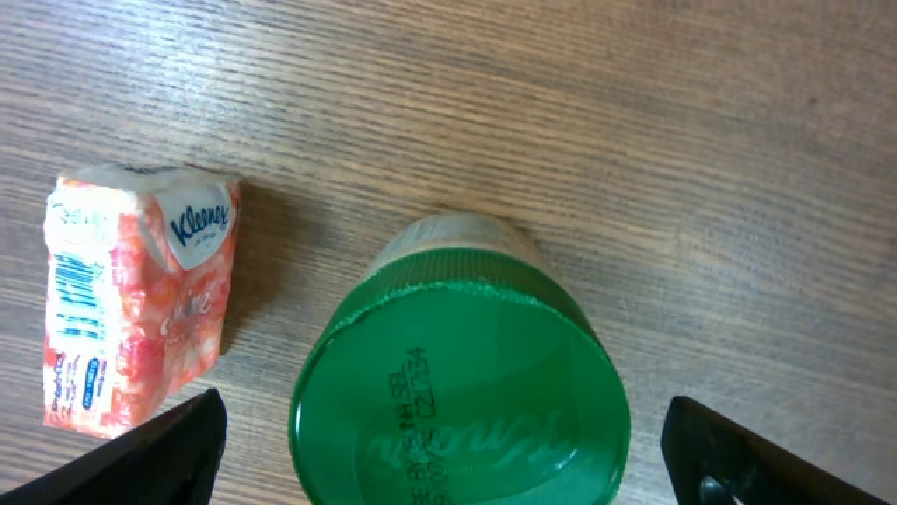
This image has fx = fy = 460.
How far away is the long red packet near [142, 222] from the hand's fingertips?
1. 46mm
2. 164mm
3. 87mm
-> 3
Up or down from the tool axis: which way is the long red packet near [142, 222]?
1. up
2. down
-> 1
